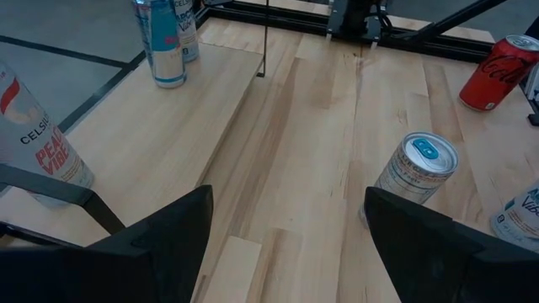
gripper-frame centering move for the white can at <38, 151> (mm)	218 to the left / 24 down
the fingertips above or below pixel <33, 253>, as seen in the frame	above
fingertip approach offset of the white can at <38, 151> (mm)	129
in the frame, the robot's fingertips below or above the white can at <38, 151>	below
